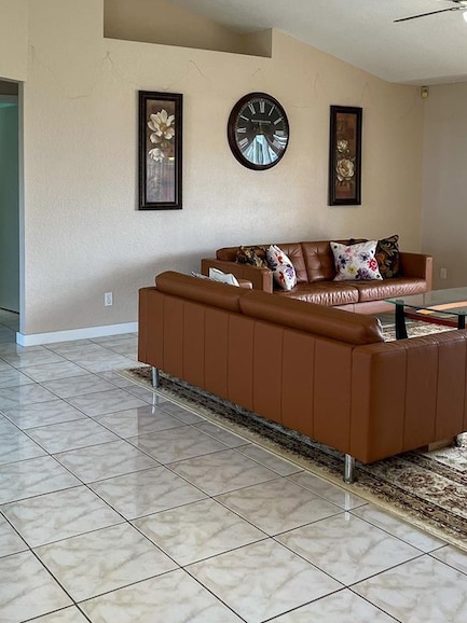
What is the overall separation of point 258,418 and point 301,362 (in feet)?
2.92

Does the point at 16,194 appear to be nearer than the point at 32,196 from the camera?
No

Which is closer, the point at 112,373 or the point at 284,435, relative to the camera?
the point at 284,435

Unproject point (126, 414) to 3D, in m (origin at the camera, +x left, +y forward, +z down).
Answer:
(0.64, 4.48, 0.62)

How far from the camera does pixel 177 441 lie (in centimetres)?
407

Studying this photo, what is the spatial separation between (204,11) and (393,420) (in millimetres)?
4952

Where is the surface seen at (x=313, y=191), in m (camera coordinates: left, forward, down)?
(-0.85, 7.81, -1.28)

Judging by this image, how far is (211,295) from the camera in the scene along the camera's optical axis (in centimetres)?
441

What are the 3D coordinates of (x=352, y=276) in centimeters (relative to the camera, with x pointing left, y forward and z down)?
(-117, 732, -35)

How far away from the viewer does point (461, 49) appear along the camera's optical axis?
682 cm

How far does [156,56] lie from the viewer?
6.43m

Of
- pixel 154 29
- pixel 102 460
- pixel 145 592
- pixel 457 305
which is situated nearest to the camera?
pixel 145 592

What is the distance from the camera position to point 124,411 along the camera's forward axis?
14.9 ft

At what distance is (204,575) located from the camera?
2.76m

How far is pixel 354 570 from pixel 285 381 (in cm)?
118

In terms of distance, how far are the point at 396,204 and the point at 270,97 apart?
90.7 inches

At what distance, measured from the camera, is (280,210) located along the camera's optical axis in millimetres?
7560

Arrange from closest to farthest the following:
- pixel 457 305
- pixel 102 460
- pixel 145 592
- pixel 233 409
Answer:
1. pixel 145 592
2. pixel 102 460
3. pixel 233 409
4. pixel 457 305

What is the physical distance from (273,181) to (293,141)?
1.61 ft

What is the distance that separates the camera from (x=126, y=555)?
113 inches

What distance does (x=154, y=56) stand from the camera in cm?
642

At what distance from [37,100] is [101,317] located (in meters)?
1.94
